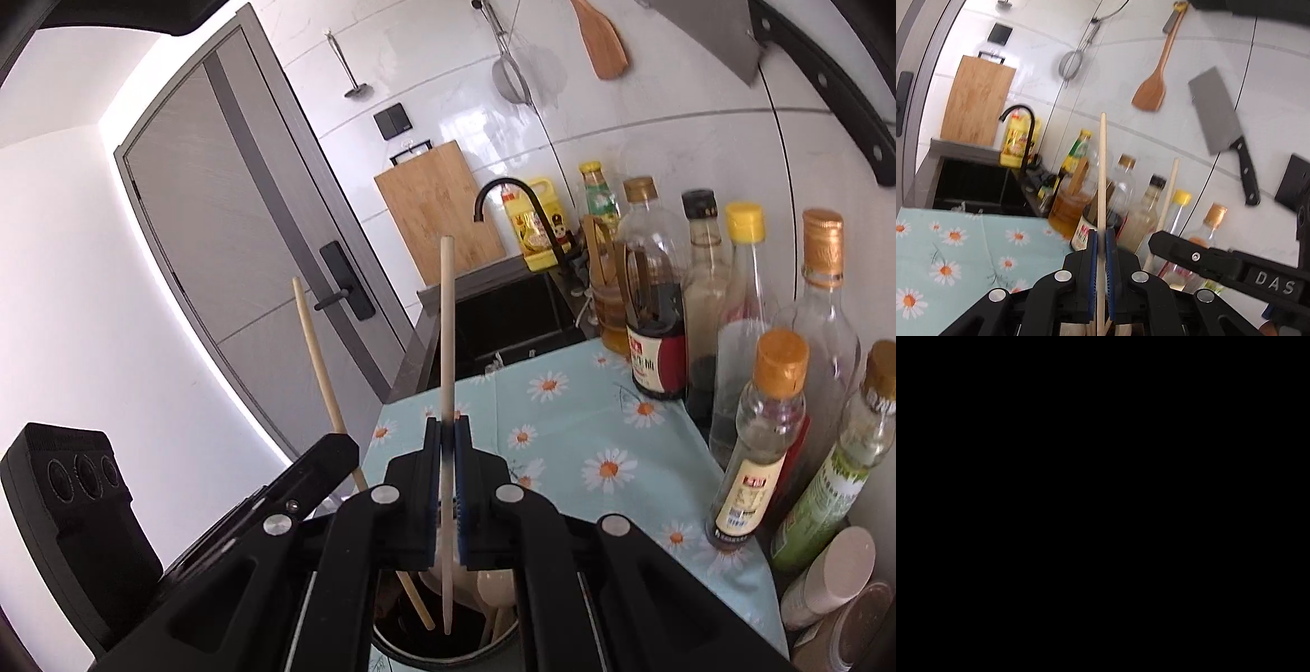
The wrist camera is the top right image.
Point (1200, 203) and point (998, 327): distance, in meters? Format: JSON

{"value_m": 0.400}

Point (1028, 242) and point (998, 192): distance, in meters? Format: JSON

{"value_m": 0.515}

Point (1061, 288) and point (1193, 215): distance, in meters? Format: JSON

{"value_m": 0.375}

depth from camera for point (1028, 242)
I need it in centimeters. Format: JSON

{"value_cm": 44.4}

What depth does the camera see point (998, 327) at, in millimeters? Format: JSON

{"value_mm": 48}

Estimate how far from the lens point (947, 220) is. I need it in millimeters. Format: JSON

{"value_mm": 374}

